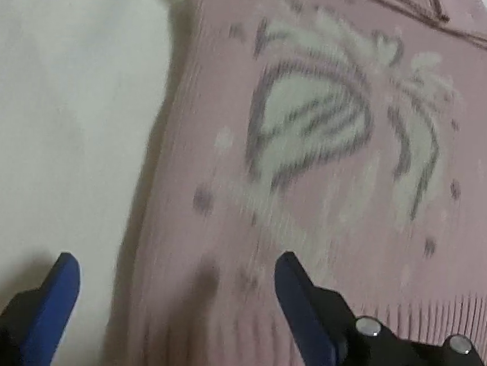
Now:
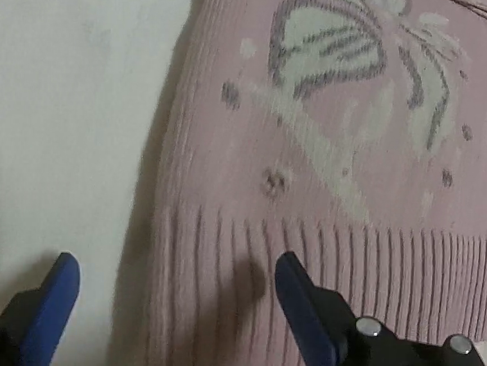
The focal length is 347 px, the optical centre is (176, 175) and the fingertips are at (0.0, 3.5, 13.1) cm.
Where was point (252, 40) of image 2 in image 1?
[228, 130]
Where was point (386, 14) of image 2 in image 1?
[376, 68]
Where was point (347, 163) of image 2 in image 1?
[323, 251]
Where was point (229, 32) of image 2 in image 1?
[204, 125]
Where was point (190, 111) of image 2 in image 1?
[161, 227]
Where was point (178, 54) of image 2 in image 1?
[151, 149]
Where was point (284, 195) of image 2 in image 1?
[257, 293]
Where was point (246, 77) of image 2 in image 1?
[220, 175]
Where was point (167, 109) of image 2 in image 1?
[140, 217]
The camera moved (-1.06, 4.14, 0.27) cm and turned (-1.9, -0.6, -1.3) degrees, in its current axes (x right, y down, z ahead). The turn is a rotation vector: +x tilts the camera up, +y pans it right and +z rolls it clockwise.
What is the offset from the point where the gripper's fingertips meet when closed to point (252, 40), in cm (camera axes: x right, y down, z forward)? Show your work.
Same point in image 1: (228, 130)
Lens distortion: too large to triangulate
Depth by eye ≈ 16.5 cm
Right of the camera ≈ 3.9 cm
Down from the camera ≈ -6.9 cm
From the fingertips = (right, down, depth) - fingertips = (3.9, -6.9, 16.5) - (0.0, 3.5, 13.1) = (3.9, -10.4, 3.4) cm
If I closed now, would that point be between the fingertips? no
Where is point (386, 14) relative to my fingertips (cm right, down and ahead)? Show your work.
Same point in image 1: (376, 68)
Lens distortion: too large to triangulate
Depth by eye ≈ 21.0 cm
Right of the camera ≈ 16.2 cm
Down from the camera ≈ -12.4 cm
From the fingertips = (right, down, depth) - fingertips = (16.2, -12.4, 21.0) - (0.0, 3.5, 13.1) = (16.2, -15.9, 7.9) cm
If I closed now, would that point be between the fingertips? no
